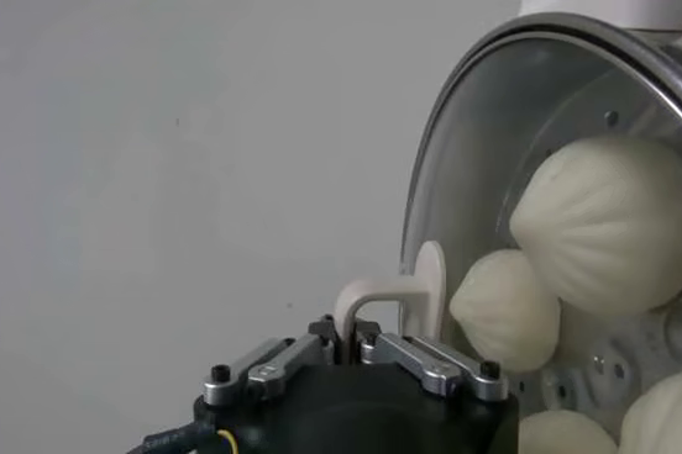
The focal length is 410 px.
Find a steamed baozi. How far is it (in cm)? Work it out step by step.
Pixel: (607, 222)
Edges: (573, 303), (654, 142)
Apparent span = √((654 − 573)² + (303 − 142)²) = 180 px
Actual span ≈ 7.7 cm
Distance = focal length × actual span / apparent span = 410 × 7.7 / 180 = 17.5 cm
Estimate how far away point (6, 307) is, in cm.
52.0
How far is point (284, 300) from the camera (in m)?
0.514
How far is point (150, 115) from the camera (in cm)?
48.9
